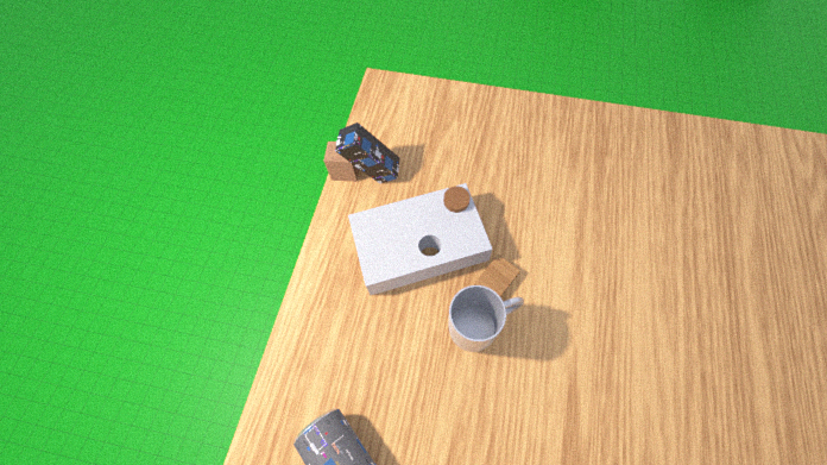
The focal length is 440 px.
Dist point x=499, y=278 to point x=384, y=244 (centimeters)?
about 20.1 centimeters
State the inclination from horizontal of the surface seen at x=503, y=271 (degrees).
about 0 deg
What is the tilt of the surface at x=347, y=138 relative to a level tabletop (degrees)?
about 33 deg
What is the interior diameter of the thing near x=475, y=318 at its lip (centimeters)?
about 7.6 centimeters
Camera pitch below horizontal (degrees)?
about 65 deg
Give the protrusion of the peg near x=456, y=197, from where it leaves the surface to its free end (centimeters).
about 1.3 centimeters
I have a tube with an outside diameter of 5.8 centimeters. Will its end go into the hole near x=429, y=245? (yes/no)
no
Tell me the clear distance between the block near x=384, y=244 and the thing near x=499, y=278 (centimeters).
about 0.7 centimeters
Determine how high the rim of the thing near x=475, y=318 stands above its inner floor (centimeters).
about 9.5 centimeters
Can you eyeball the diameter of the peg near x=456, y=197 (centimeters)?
about 4.5 centimeters
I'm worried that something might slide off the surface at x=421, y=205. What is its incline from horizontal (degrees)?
about 0 deg
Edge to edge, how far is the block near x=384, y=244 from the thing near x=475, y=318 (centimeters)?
about 6.2 centimeters
